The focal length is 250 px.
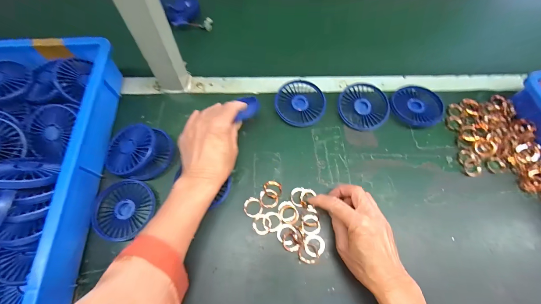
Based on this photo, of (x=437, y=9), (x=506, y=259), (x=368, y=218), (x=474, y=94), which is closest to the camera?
(x=368, y=218)

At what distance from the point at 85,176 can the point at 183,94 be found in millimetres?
205

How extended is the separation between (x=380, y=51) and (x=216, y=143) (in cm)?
117.5

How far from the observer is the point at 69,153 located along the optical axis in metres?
0.321

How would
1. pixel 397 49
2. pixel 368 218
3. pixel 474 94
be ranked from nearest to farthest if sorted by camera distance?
pixel 368 218 → pixel 474 94 → pixel 397 49

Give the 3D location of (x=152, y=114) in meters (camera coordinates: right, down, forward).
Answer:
(-0.207, -0.066, 0.436)

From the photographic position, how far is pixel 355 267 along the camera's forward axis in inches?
12.02

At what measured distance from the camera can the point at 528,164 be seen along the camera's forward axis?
0.396m

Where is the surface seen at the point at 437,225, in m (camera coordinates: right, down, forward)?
(0.250, 0.110, 0.370)

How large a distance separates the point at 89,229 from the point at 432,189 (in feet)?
1.703

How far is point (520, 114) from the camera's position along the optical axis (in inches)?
16.96

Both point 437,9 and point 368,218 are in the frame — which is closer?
point 368,218

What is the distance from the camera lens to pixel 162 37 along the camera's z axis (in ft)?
1.175

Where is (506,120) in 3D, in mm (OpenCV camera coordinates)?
(409, -54, 429)

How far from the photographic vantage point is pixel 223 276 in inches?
13.59

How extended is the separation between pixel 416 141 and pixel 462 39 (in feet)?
3.195

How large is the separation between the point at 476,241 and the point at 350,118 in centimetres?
25.9

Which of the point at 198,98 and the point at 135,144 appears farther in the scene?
the point at 198,98

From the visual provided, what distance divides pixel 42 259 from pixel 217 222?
19.9cm

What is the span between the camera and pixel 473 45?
105.1 cm

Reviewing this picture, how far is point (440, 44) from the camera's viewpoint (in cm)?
112.0

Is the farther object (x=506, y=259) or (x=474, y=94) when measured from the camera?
(x=474, y=94)

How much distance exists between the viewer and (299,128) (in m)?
0.431
